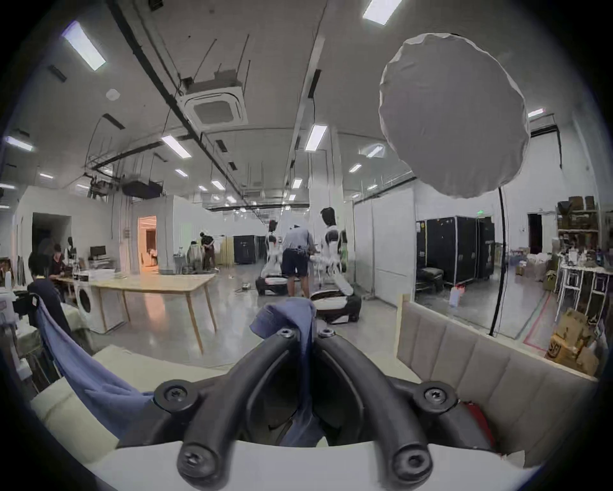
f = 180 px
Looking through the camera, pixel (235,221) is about 7.30 metres away.
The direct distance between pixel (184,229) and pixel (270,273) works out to 5.09 metres.
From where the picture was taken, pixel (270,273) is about 3.70 metres away.
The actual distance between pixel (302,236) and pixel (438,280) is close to 2.64 metres.
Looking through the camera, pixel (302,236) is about 2.82 metres away.
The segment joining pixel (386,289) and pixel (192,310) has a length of 2.76 metres.
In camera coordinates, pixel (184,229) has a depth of 6.29 metres.
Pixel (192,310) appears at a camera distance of 1.49 metres.
